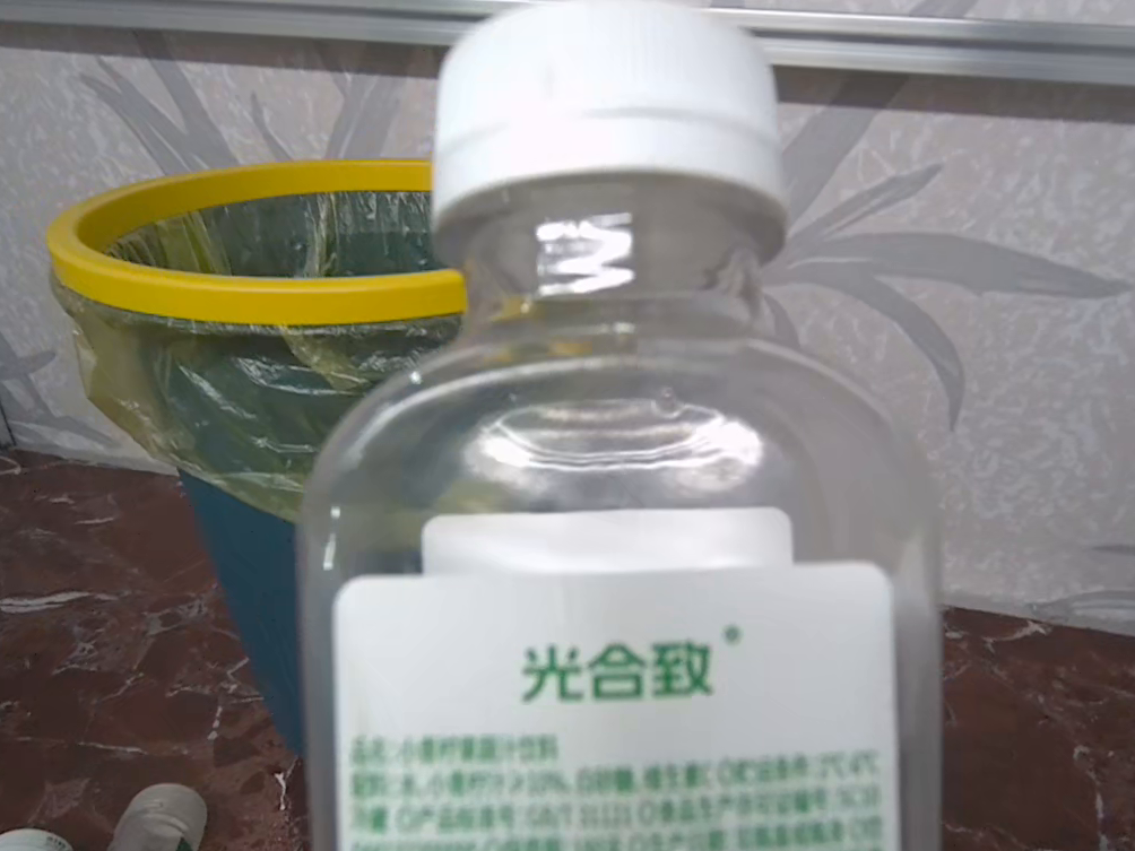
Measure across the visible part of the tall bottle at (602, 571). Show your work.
Real size ≈ 5.9 cm
Edge pixels: (302, 571), (935, 571)
Apparent size = 935 − 302 = 633 px
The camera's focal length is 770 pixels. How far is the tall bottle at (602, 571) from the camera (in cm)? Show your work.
Distance = focal length × real size / apparent size = 770 × 5.9 / 633 = 7.2 cm
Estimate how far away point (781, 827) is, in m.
0.067
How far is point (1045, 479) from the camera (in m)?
0.614
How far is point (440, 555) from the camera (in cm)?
6.9
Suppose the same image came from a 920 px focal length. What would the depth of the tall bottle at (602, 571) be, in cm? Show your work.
Distance = focal length × real size / apparent size = 920 × 5.9 / 633 = 8.6 cm
